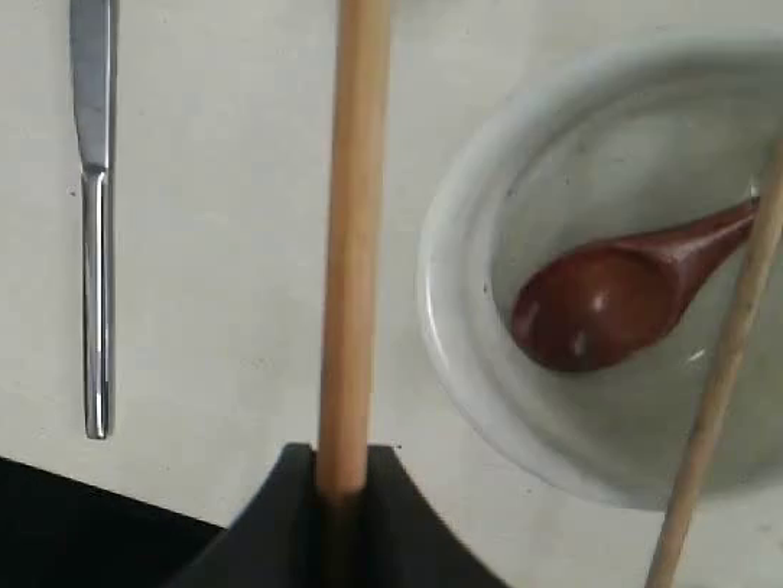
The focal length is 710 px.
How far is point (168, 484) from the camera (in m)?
0.306
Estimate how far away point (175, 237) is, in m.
0.280
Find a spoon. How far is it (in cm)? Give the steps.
Location: (611, 296)
Edge pixels: (625, 236), (654, 342)
Apparent size = sqrt((654 - 625)^2 + (342 - 236)^2) = 110 px
True size ≈ 3.4 cm
Depth = focal length * true size / apparent size = 710 * 3.4 / 110 = 21.9 cm
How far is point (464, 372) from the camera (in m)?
0.222
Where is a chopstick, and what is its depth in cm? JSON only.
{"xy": [769, 224], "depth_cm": 21.6}
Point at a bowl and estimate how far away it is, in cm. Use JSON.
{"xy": [649, 136], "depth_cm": 22.9}
